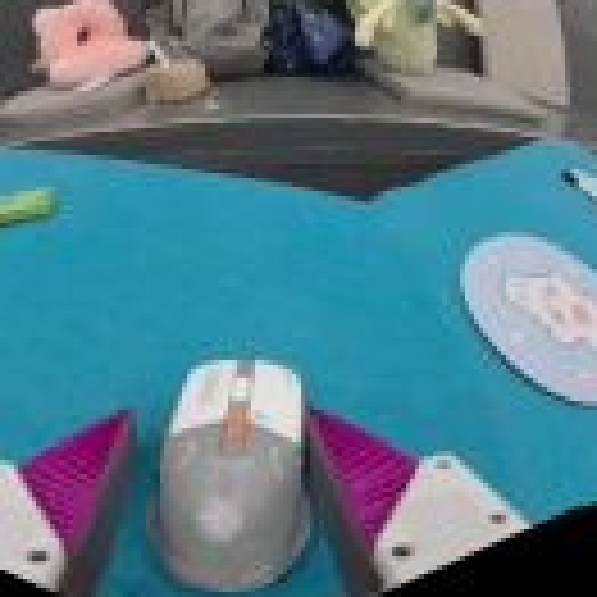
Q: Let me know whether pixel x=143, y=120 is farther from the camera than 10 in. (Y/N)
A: Y
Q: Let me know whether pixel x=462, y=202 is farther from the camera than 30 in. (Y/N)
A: N
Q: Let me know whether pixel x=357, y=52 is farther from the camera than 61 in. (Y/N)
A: N
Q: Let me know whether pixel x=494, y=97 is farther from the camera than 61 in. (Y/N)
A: N
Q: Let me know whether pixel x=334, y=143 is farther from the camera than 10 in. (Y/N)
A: Y
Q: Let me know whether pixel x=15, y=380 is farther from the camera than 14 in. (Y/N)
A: N
